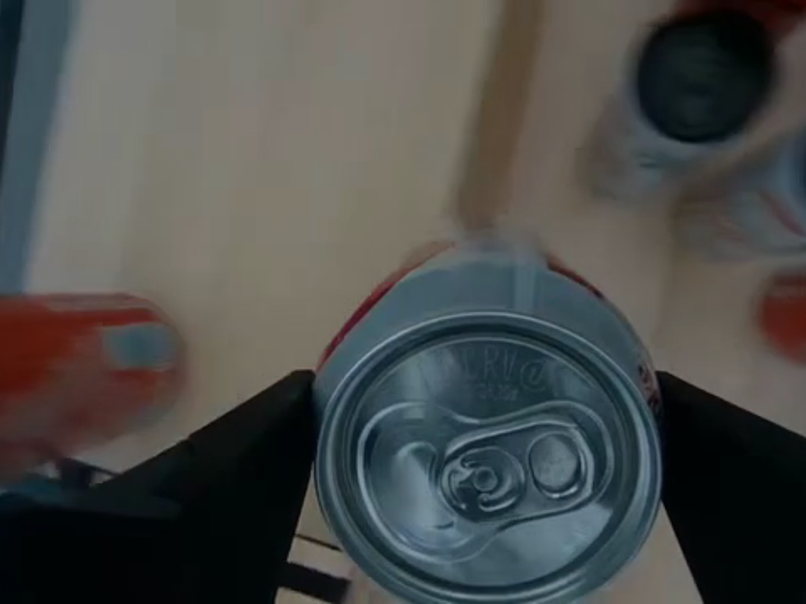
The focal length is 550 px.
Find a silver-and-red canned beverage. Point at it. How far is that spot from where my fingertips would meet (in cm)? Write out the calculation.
Where the fingertips would meet: at (479, 402), depth ≈ 11.0 cm
Silver-and-red canned beverage: at (486, 440), depth ≈ 8.4 cm
Ahead = object depth - fingertip depth = 8.4 - 11.0 = -2.6 cm
Right of the fingertips ≈ -0.1 cm
Down from the fingertips ≈ 0.2 cm
Distance = √(ahead² + right² + down²) = √((-2.6)² + (-0.1)² + 0.2²) = 2.6 cm
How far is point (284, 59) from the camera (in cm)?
23.9
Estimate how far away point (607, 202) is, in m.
0.362
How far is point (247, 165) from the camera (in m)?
0.242
